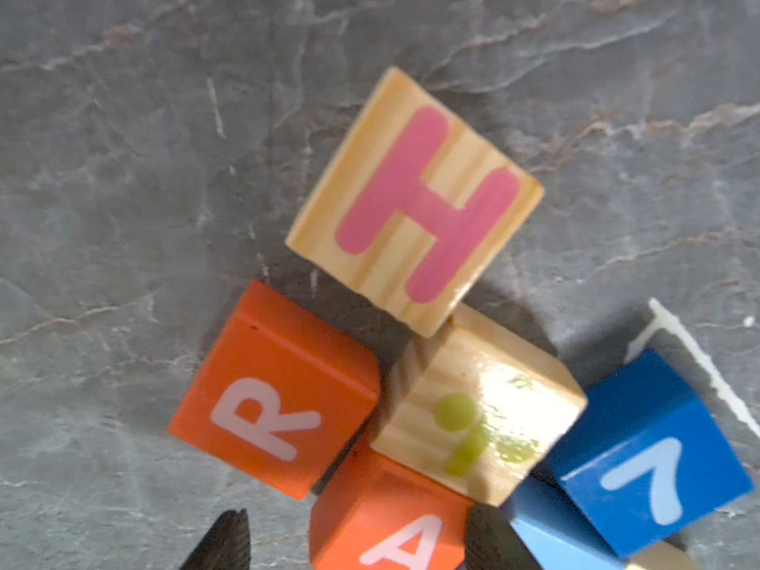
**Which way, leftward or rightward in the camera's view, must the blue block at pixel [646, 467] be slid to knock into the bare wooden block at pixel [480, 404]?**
leftward

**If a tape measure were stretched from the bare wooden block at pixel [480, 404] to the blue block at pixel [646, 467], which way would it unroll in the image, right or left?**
right

